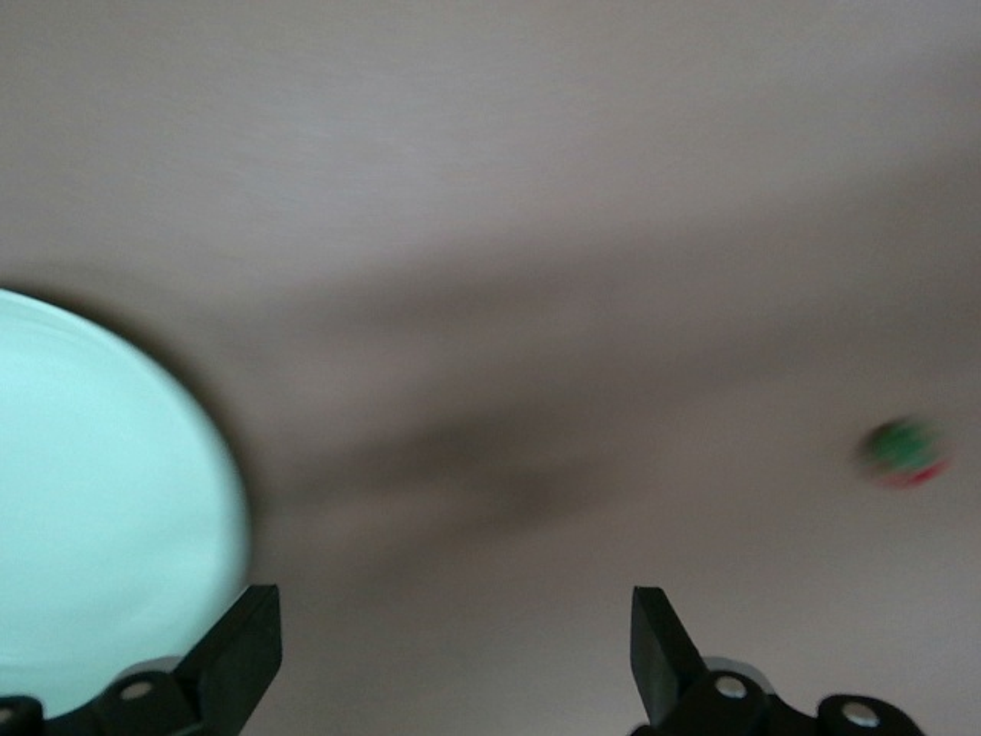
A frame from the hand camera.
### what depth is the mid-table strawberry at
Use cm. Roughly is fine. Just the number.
32

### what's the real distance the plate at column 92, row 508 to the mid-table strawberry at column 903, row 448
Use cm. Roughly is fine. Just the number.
41

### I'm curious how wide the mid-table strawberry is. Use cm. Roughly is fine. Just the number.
5

